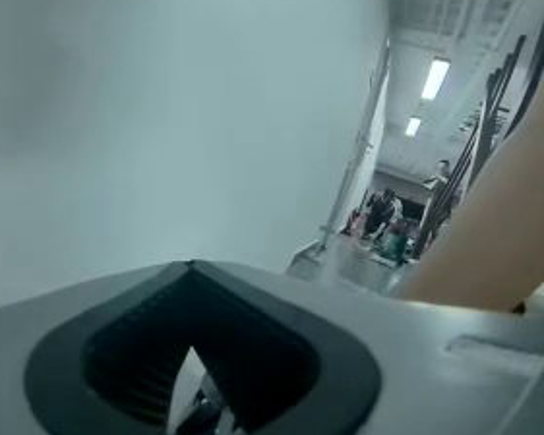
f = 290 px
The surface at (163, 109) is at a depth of 15 inches.
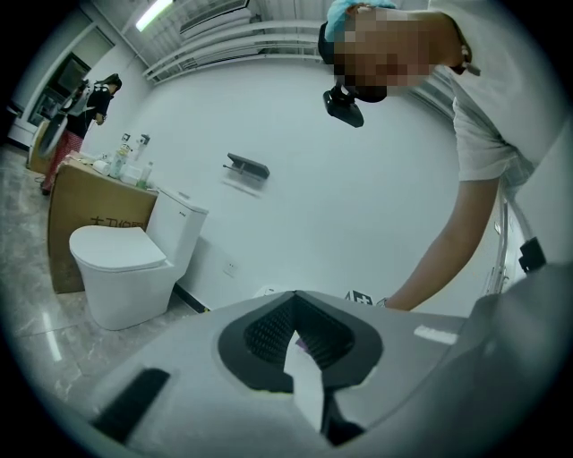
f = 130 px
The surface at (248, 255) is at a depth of 31 inches.
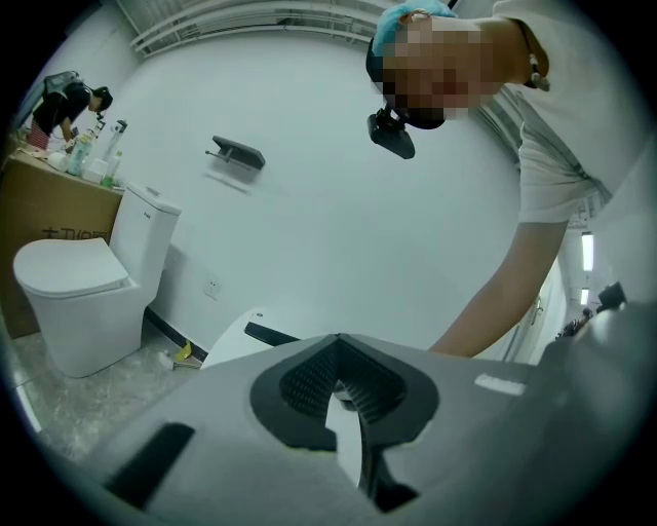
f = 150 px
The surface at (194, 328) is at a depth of 24 inches.
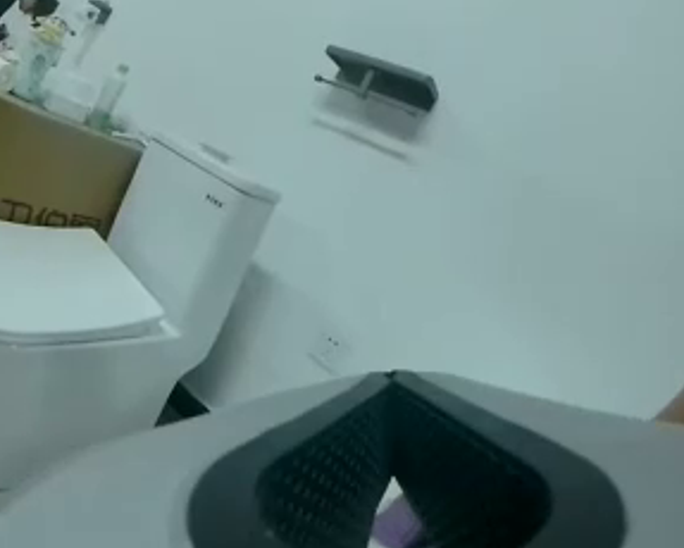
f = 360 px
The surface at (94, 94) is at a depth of 34 inches.
